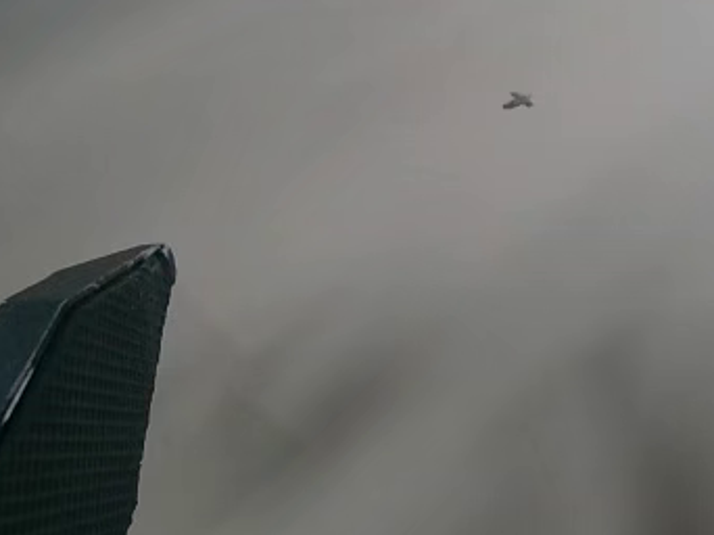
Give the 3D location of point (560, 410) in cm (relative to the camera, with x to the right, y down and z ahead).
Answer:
(3.8, 2.6, 15.5)

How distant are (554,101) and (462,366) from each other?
0.269 ft

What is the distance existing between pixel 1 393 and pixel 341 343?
4.21 inches

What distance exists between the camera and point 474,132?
20.4cm

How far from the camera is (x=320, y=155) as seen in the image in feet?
0.671

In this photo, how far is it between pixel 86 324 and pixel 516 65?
6.58 inches

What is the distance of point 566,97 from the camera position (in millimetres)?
209

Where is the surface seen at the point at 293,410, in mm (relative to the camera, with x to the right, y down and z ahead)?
(-12, 27, 161)

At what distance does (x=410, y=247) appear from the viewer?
0.184 meters

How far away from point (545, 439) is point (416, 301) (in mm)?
39

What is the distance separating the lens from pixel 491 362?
163 mm

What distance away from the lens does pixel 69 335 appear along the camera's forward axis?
0.074m

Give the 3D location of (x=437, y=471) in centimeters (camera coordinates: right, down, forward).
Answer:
(1.4, 3.6, 15.1)

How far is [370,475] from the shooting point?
15.2cm

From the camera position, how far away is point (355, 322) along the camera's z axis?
0.173 meters

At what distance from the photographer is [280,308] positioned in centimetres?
17.7

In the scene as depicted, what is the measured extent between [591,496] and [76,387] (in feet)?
0.330
